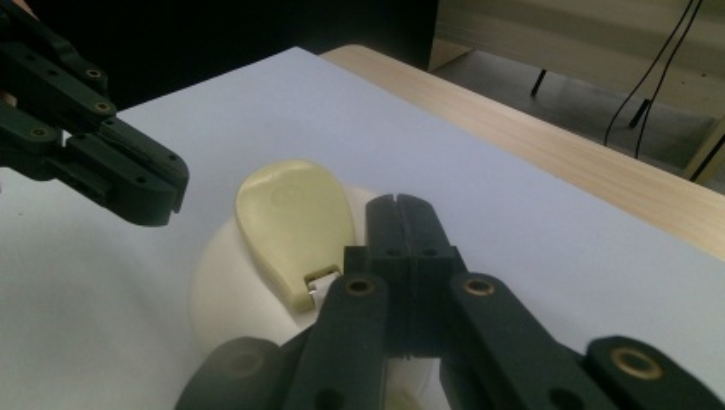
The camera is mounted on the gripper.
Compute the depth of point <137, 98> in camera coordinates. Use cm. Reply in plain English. The camera is 66.5 cm from point <137, 98>.
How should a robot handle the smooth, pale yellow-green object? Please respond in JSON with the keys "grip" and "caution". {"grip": "Hold it gently by its sides.", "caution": "Avoid squeezing hard, as the smooth surface may slip."}
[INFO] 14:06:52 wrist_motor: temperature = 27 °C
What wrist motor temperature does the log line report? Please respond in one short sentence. The log line reports a wrist motor temperature of 27 °C.
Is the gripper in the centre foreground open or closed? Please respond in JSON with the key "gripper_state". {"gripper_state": "closed"}
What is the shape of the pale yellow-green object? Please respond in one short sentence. The pale yellow-green object is shaped like a teardrop.
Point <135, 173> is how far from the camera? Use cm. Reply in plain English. 13.4 cm.
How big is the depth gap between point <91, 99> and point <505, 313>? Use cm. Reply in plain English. Roughly 9.0 cm.
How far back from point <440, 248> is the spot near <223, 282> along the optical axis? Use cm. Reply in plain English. 2.6 cm.
